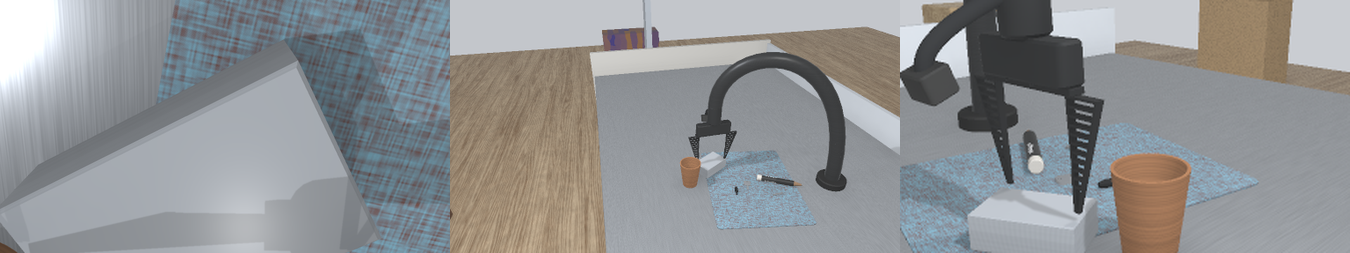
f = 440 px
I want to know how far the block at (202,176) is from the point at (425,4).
88mm
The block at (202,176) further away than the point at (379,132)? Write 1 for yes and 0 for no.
0
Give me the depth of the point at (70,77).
150mm
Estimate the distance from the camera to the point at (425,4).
138mm
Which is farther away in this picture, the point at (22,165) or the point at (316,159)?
the point at (22,165)
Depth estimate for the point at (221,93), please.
119mm
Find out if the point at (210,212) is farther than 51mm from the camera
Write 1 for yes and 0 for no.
1
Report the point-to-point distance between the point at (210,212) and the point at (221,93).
34mm
